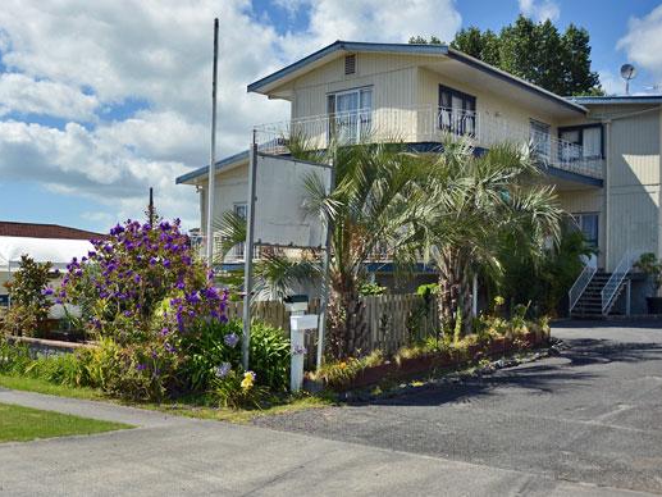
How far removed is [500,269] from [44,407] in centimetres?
859

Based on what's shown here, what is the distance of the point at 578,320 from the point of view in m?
23.8

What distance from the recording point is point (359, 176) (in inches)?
444

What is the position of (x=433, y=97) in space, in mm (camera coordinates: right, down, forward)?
(3016, -4434, 22092)

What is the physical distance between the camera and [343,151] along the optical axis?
37.3 feet

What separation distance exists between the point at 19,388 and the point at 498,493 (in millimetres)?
8123

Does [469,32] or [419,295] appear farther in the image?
[469,32]

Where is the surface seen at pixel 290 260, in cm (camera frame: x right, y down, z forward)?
(-63, 19, 1139)

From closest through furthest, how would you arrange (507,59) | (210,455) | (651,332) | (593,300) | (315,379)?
(210,455) < (315,379) < (651,332) < (593,300) < (507,59)

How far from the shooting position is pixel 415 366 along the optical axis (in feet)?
39.7

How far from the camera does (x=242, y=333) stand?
10341mm

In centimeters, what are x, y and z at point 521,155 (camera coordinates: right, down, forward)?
(390, -190, 1536)

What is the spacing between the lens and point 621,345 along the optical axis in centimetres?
1653

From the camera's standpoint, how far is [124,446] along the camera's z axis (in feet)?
24.7

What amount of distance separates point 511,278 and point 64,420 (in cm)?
1652

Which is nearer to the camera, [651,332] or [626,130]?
[651,332]

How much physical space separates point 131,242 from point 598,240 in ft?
69.9

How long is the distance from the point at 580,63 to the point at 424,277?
79.0 feet

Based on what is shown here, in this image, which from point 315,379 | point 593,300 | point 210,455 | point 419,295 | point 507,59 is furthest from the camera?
point 507,59

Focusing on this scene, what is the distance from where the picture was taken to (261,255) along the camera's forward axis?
446 inches

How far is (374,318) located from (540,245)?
5642 mm

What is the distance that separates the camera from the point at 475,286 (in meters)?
15.6

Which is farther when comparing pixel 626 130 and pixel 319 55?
pixel 626 130
